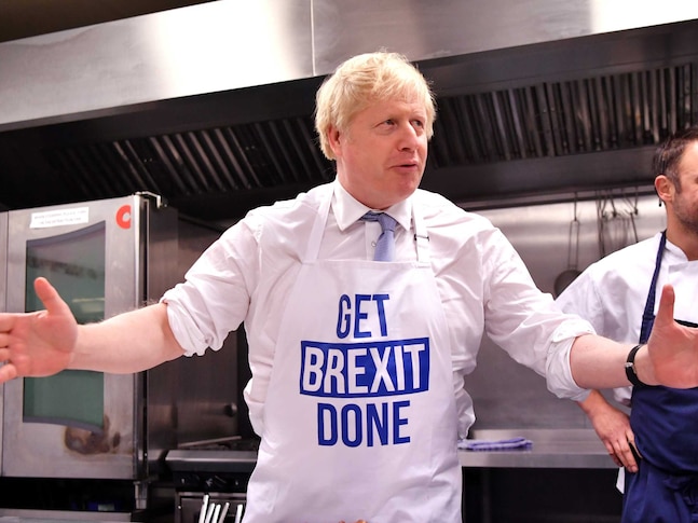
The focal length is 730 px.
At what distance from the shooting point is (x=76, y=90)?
3.12m

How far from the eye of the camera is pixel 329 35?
2750 mm

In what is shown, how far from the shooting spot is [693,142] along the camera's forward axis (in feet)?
6.95

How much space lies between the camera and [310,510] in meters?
1.46

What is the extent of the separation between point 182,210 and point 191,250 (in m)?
0.56

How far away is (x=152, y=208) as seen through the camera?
10.1ft

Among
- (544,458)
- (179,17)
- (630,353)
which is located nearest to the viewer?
(630,353)

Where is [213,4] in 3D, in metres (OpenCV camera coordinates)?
(-0.54, -1.03, 2.95)

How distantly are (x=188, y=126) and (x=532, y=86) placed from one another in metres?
1.50

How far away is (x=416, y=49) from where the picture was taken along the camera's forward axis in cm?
261

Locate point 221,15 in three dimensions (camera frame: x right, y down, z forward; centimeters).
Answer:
(-50, -98, 293)

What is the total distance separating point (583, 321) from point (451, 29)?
141cm

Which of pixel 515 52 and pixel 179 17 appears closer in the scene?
pixel 515 52

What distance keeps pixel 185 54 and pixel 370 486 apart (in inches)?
82.2

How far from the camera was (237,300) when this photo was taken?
162cm

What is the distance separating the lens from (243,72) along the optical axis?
2.84 metres

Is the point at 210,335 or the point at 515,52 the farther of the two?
the point at 515,52

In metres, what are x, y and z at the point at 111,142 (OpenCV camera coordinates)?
(-1.13, -0.57, 3.54)

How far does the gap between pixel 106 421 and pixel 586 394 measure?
6.20 ft

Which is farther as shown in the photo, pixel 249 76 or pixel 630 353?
pixel 249 76

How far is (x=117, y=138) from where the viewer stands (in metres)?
3.47

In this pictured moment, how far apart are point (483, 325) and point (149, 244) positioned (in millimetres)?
1778

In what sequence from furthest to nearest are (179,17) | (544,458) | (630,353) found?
(179,17) → (544,458) → (630,353)
